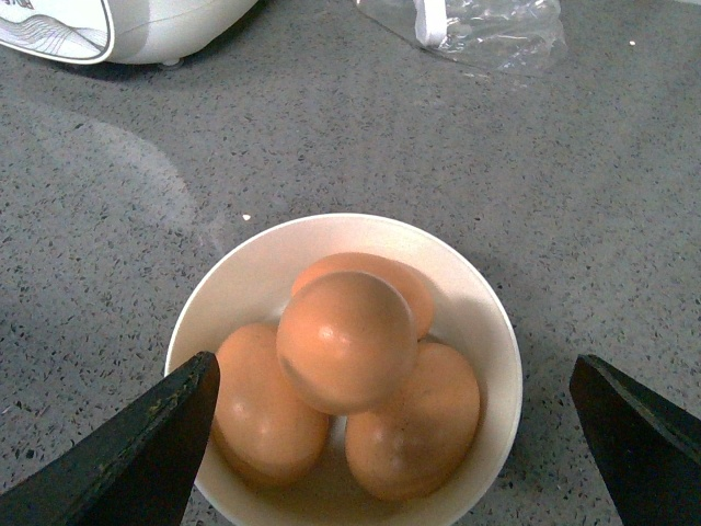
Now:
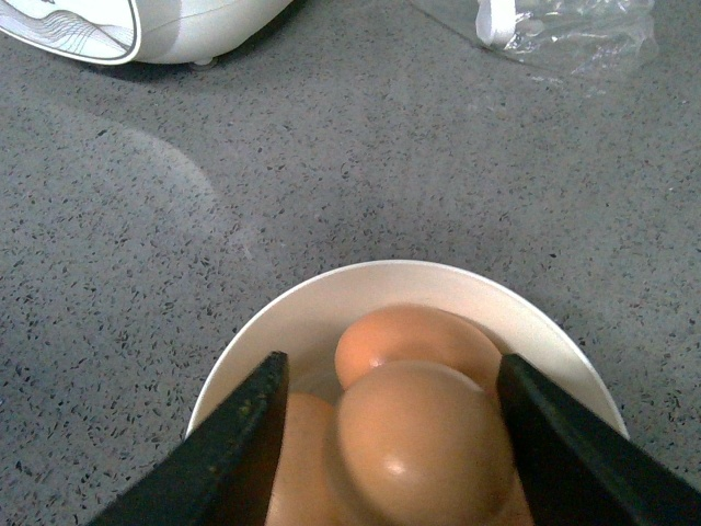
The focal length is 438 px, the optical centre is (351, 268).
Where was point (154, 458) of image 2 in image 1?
[139, 392]
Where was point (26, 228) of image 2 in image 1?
[12, 209]
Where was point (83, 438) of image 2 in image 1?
[76, 380]
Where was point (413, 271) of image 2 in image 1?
[351, 221]
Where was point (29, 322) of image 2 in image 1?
[20, 288]
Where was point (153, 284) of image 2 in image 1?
[133, 253]
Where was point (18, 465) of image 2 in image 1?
[18, 403]
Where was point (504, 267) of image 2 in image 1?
[436, 229]
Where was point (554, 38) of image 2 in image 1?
[480, 40]
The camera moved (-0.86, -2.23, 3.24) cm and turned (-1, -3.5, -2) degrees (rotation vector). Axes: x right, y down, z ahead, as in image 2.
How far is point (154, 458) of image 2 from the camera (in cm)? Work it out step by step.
In image 1: (139, 392)
Lens distortion: small
Without the rotation = (139, 392) rotated by (1, 3.5, 2) degrees = (168, 374)
Disparity in y = 374 - 458 = -84 px
Pixels from centre = 374 - 268 = 106 px
Depth = (focal length * move down - pixels from centre * move ahead) / disparity = (438 * (-2.23) - 106 * 3.24) / (-84) = (-976.74 - 343.44) / (-84) = -1320.18 / (-84) = 15.7 cm
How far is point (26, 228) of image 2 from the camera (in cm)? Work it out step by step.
In image 1: (12, 209)
Lens distortion: small
Without the rotation = (12, 209) rotated by (1, 3.5, 2) degrees = (54, 193)
Disparity in y = 193 - 228 = -35 px
Pixels from centre = 193 - 268 = -75 px
Depth = (focal length * move down - pixels from centre * move ahead) / disparity = (438 * (-2.23) - (-75) * 3.24) / (-35) = (-976.74 - (-243)) / (-35) = -733.74 / (-35) = 21.0 cm
